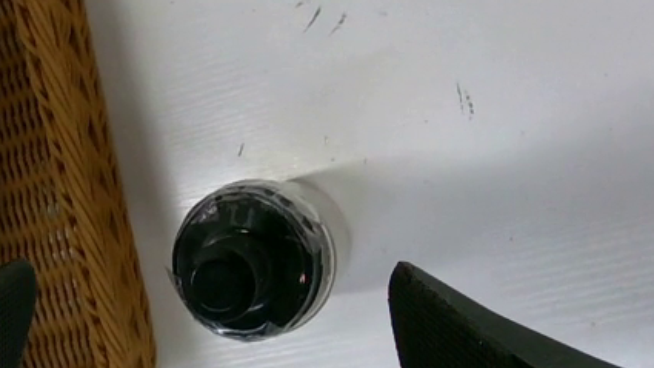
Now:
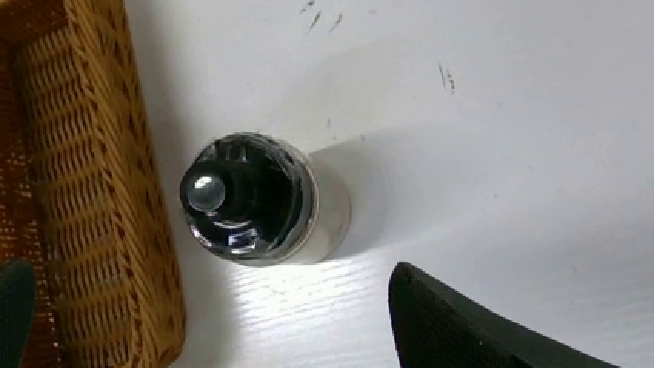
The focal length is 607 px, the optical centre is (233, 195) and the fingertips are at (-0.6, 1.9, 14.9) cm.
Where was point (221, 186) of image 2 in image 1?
[234, 280]
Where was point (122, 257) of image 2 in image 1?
[83, 291]
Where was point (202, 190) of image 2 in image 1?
[210, 282]
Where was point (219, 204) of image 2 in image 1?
[233, 303]
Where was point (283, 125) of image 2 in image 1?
[274, 139]
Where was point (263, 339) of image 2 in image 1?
out of view
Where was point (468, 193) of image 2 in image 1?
[482, 233]
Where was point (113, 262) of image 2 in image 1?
[69, 286]
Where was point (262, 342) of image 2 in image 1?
out of view
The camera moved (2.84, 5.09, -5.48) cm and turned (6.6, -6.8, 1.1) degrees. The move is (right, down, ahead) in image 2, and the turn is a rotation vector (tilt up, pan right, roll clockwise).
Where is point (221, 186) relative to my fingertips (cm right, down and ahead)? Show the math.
In image 1: (234, 280)
Lens distortion: small
Without the rotation = (234, 280) rotated by (-6.6, 6.8, -1.1) degrees = (310, 353)
Parallax in y = 353 - 186 = 167 px
Pixels from centre = 353 - 195 = 158 px
Depth = (focal length × move down - pixels from centre × move ahead) / parallax = (607 × 5.09 - 158 × (-5.48)) / 167 = (3089.63 - (-865.84)) / 167 = 3955.47 / 167 = 23.7 cm
Right of the camera = (x - centre x) × depth / focal length = (221 - 233) × 23.7 / 607 = -0.5 cm
Down from the camera = (y - centre y) × depth / focal length = (186 - 195) × 23.7 / 607 = -0.4 cm
From the fingertips = (right, down, depth) - fingertips = (-0.5, -0.4, 23.7) - (-0.6, 1.9, 14.9) = (0.1, -2.3, 8.8) cm
Between the fingers? no
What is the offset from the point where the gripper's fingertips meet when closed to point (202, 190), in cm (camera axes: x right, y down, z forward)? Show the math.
In image 1: (210, 282)
Lens distortion: small
Without the rotation = (210, 282) rotated by (-6.6, 6.8, -1.1) degrees = (285, 355)
Parallax in y = 355 - 190 = 165 px
Pixels from centre = 355 - 195 = 160 px
Depth = (focal length × move down - pixels from centre × move ahead) / parallax = (607 × 5.09 - 160 × (-5.48)) / 165 = (3089.63 - (-876.8)) / 165 = 3966.43 / 165 = 24.0 cm
Right of the camera = (x - centre x) × depth / focal length = (202 - 233) × 24.0 / 607 = -1.2 cm
Down from the camera = (y - centre y) × depth / focal length = (190 - 195) × 24.0 / 607 = -0.2 cm
From the fingertips = (right, down, depth) - fingertips = (-1.2, -0.2, 24.0) - (-0.6, 1.9, 14.9) = (-0.6, -2.1, 9.1) cm
Between the fingers? no
